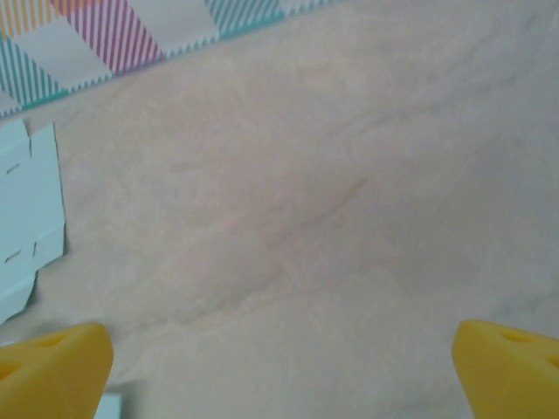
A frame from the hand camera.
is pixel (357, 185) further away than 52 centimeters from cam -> No.
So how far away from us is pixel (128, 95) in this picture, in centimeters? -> 43.8 centimeters.
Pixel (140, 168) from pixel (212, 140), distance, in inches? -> 3.4 inches.
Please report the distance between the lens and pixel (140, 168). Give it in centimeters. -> 36.4 centimeters.
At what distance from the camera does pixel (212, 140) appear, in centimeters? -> 34.9 centimeters.
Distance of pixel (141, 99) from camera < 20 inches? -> Yes.
